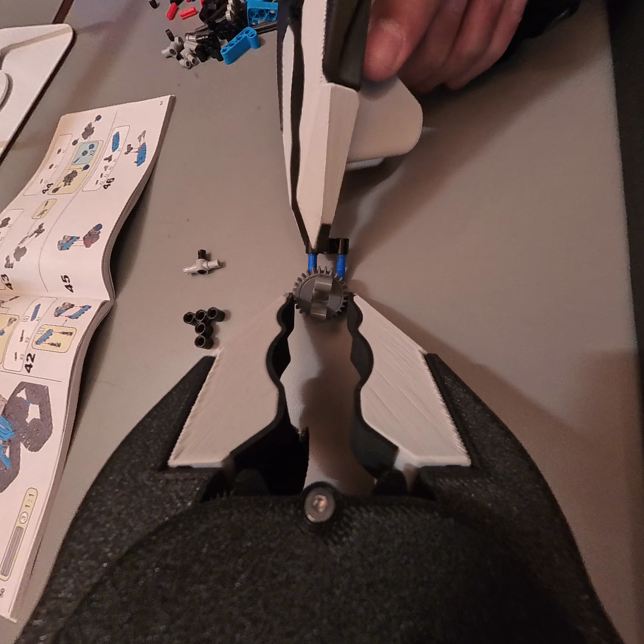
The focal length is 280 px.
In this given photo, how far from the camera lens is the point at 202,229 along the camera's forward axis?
195 millimetres

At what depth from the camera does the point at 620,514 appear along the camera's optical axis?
0.106 m

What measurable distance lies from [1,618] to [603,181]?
1.307 ft

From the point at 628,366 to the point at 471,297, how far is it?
6.8cm

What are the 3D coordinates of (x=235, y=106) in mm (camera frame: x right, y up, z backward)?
(-67, 167, -218)

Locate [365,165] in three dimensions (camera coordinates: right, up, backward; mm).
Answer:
(25, 89, -159)

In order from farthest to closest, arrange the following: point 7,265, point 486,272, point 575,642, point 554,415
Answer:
1. point 7,265
2. point 486,272
3. point 554,415
4. point 575,642

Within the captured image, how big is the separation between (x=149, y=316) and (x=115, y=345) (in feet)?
0.099

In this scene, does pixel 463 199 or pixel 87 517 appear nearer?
pixel 87 517

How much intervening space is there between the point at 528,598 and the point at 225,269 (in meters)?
0.185

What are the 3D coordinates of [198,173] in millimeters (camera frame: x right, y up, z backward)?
(-92, 111, -209)

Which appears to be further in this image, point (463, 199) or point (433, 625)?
point (463, 199)

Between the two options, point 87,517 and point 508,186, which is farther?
point 508,186

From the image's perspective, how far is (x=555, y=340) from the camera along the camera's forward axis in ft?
0.416

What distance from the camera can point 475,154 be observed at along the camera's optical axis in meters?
0.160

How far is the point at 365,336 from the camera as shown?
102 mm

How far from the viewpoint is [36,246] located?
0.205 meters

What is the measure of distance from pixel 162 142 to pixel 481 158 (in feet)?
0.779

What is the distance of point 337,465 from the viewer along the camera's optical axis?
135mm

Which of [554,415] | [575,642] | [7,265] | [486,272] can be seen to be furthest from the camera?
[7,265]

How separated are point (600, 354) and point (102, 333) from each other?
28.2 cm

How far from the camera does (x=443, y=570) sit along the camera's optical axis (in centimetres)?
4.3

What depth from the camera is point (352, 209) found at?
17.0 cm
